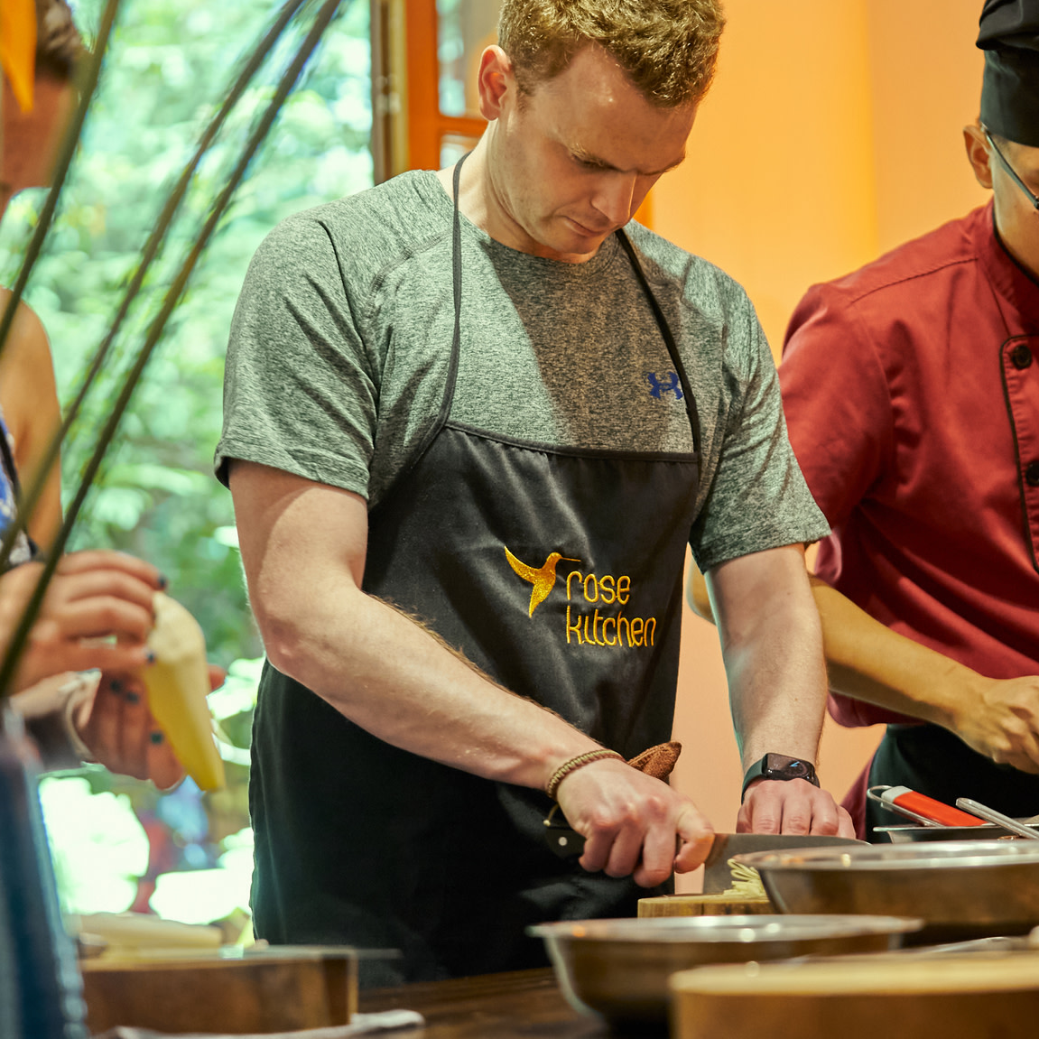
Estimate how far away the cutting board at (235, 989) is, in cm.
212.8
